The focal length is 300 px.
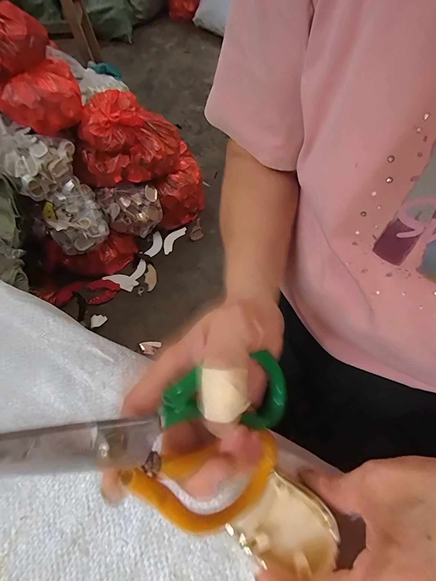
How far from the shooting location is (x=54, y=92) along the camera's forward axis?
0.76 meters

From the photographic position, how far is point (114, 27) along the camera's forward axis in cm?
190.2

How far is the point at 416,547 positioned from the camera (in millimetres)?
132

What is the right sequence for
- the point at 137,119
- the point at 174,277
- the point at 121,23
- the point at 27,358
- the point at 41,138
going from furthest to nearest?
the point at 121,23
the point at 174,277
the point at 137,119
the point at 41,138
the point at 27,358

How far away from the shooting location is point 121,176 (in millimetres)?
911

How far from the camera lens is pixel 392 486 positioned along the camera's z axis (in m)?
0.16

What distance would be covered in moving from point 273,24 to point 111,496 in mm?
282

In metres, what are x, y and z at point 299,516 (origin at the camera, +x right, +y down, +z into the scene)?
(0.050, 0.138, 0.182)

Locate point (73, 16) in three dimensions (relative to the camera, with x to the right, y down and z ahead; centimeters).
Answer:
(-69.1, -131.5, 142.7)

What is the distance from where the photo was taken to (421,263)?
0.621ft

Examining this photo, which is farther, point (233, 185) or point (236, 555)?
point (233, 185)

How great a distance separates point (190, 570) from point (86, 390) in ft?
0.43

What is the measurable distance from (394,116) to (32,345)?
0.29m

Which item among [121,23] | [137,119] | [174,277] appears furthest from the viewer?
[121,23]

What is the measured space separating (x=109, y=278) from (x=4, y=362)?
84.5 centimetres

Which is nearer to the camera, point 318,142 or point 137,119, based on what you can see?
point 318,142

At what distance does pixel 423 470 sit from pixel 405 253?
12.5cm

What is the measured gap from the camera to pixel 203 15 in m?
1.84

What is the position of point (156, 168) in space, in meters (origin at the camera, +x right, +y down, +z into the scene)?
(-0.203, -0.403, 0.986)

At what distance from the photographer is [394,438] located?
11.66 inches

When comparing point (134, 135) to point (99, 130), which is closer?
point (99, 130)

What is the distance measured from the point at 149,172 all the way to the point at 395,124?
0.92 metres

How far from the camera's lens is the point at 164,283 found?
3.476 ft
